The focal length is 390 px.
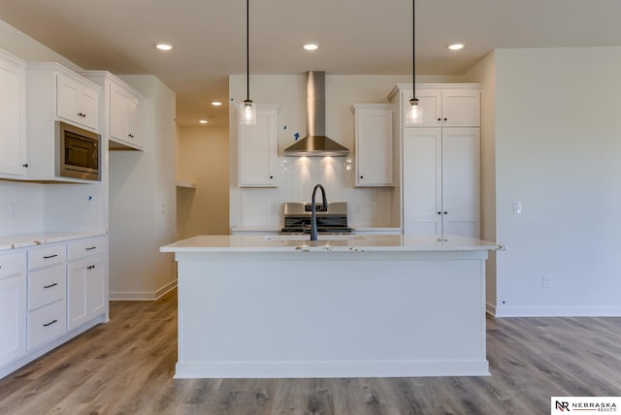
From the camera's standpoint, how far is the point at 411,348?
2.51m

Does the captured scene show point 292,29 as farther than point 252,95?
No

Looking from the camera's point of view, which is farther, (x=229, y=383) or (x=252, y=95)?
(x=252, y=95)

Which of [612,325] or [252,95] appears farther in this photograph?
[252,95]

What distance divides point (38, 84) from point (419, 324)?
340cm

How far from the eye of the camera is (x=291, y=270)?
2.51 m

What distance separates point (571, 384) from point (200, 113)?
6068 mm

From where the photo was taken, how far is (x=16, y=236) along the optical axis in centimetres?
329

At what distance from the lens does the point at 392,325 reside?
2.51m

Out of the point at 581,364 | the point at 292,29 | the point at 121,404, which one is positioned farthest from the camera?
the point at 292,29

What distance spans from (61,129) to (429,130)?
3441 millimetres

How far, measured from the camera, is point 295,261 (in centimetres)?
250

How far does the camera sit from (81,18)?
3199 mm

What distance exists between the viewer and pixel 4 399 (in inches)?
89.0

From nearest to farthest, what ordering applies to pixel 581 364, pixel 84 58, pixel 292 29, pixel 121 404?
pixel 121 404, pixel 581 364, pixel 292 29, pixel 84 58

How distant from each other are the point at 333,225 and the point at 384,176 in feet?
2.71

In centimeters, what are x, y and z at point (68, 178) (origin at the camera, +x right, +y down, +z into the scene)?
(-202, -24, 324)

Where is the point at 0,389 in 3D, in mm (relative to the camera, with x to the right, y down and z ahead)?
(-1899, 1114, 2379)

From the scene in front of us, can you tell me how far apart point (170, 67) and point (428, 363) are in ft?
13.0

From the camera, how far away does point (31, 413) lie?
2.10 metres

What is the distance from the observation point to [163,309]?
166 inches

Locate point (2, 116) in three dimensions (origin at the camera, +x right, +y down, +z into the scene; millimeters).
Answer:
(-2251, -663, 2838)

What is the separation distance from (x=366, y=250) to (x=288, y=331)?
751 mm
